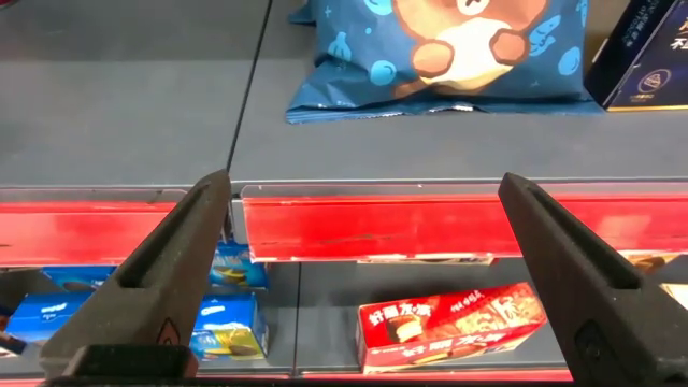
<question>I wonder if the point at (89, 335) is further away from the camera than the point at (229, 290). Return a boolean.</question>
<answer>false</answer>
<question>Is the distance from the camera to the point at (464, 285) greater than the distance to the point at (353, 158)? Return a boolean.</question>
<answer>true</answer>
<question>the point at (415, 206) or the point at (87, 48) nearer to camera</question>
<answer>the point at (415, 206)</answer>
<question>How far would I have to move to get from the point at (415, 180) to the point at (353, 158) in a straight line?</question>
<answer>3.9 cm</answer>
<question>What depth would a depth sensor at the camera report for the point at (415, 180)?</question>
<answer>19.8 cm</answer>
